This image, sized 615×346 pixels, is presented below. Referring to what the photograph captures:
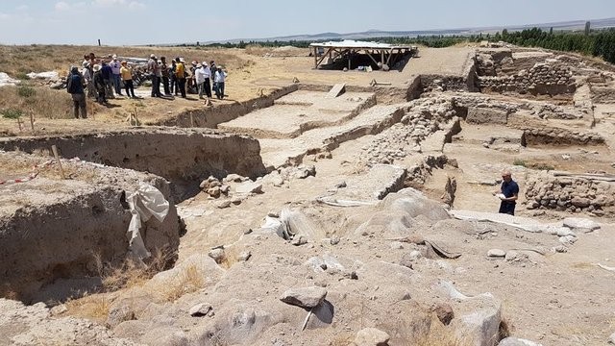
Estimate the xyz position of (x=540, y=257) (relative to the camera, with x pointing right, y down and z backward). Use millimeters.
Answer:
(2684, 969, -5941)

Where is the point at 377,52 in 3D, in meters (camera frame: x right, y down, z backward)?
(3.43, -5.94, -25.42)

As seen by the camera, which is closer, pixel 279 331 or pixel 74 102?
pixel 279 331

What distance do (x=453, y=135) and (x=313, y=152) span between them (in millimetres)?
5719

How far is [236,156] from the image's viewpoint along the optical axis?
433 inches

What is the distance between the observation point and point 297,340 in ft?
12.5

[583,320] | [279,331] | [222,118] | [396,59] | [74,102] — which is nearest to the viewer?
[279,331]

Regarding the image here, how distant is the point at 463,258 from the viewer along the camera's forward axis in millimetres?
5840

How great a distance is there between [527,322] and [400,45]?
21.5m

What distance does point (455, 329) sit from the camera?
4.11 m

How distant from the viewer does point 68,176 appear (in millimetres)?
6418

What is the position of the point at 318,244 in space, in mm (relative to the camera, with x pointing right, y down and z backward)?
(131, 850, -6121)

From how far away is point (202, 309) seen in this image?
4.03 meters

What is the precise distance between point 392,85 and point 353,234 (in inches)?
532

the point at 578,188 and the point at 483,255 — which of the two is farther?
the point at 578,188

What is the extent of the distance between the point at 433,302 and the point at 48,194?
163 inches

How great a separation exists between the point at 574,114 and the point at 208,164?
13152mm

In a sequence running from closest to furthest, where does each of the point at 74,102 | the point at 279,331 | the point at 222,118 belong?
the point at 279,331, the point at 74,102, the point at 222,118

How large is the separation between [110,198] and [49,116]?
681 cm

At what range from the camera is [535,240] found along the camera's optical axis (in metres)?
6.50

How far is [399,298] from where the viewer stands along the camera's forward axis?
4.31m

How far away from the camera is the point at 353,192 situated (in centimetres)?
845

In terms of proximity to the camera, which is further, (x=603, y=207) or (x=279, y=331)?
(x=603, y=207)
